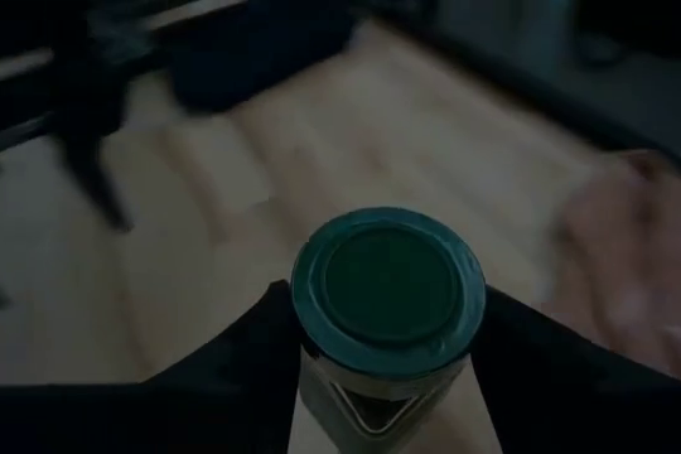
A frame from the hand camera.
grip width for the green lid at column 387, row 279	1.7 inches.
